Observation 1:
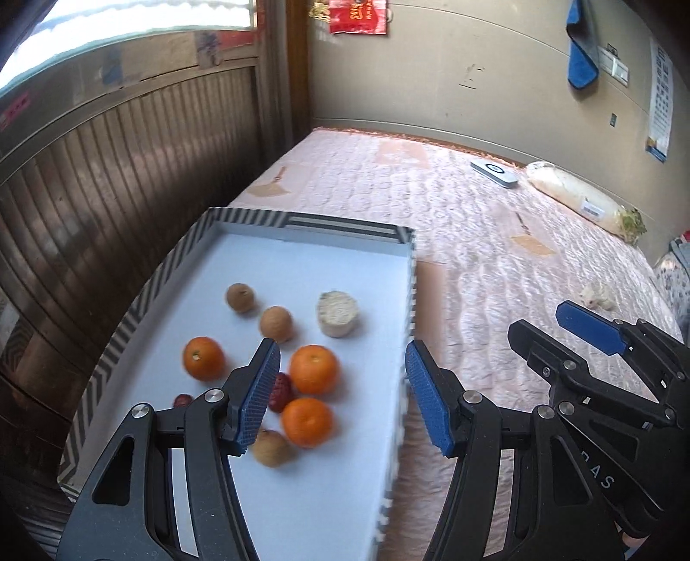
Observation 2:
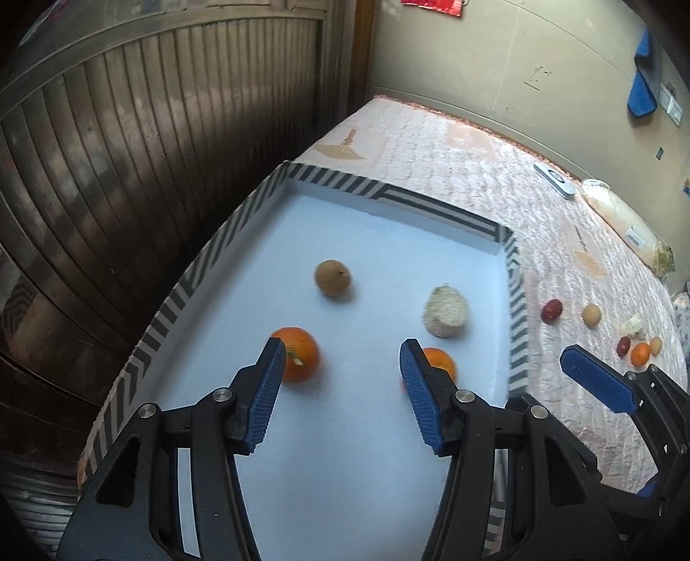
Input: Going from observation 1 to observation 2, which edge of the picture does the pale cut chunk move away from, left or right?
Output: left
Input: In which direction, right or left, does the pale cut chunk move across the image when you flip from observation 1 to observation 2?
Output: right
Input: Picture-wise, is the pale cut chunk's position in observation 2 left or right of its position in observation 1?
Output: right
